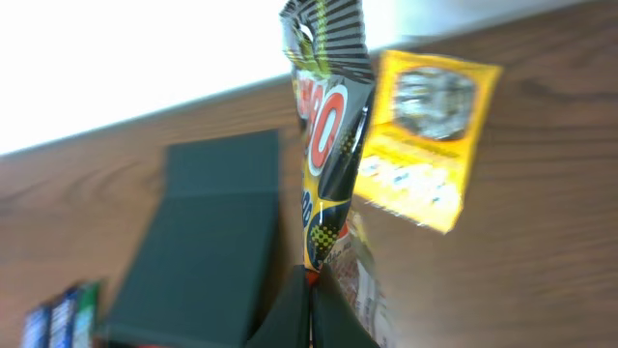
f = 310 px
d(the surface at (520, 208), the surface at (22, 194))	85.0 centimetres
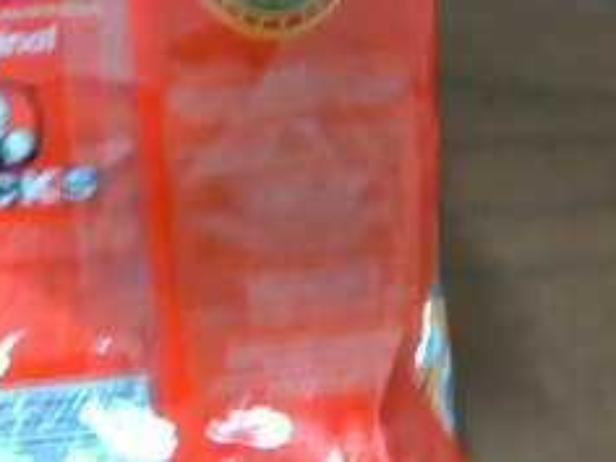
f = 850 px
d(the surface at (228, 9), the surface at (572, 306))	12.0 centimetres
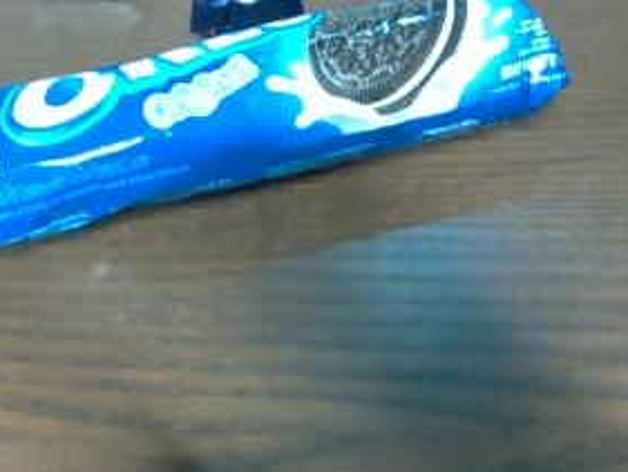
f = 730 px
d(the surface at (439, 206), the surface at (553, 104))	5.6 centimetres
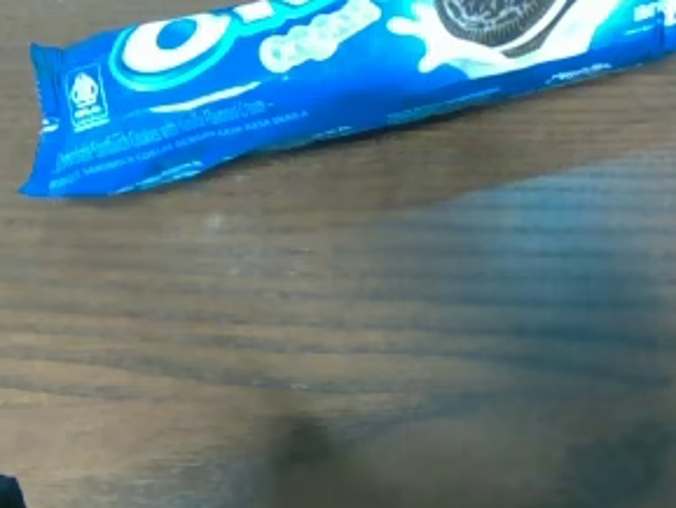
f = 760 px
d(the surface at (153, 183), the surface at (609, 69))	13.0 centimetres
